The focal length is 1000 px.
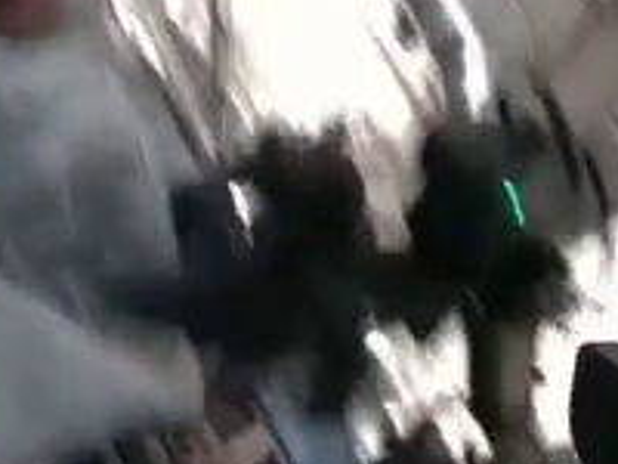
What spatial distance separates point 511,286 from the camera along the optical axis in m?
0.534

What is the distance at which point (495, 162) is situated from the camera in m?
0.489

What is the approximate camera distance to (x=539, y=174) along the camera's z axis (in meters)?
0.497

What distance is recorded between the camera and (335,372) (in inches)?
18.85

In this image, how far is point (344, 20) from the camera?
4156 millimetres

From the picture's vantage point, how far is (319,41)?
4.285 m

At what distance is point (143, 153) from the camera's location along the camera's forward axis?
50.1cm
